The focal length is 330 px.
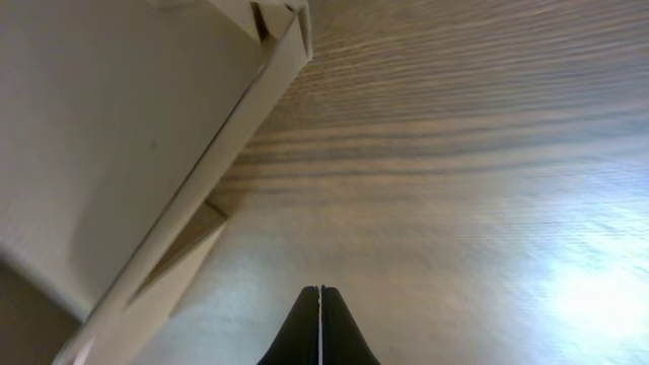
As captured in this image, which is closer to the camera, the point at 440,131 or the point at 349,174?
the point at 440,131

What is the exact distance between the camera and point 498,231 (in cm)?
17.1

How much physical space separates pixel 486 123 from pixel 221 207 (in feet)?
0.540

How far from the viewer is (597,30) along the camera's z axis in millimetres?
131

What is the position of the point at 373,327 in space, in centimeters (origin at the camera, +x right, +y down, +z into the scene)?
(3.5, 9.7, 21.7)

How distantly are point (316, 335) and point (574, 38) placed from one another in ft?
0.504

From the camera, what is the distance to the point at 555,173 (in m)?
0.153

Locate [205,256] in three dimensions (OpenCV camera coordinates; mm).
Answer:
(-85, 55, 241)

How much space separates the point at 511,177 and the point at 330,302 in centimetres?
12.5

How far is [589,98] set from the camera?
0.140 metres

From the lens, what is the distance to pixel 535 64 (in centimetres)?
14.1

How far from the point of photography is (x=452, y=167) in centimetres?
16.7

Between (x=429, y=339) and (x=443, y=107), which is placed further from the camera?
(x=429, y=339)

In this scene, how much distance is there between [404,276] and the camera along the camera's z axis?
0.197 m

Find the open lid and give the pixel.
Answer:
(121, 142)

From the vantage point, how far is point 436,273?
190 millimetres

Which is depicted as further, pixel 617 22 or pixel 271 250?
pixel 271 250

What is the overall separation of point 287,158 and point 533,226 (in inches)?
5.31
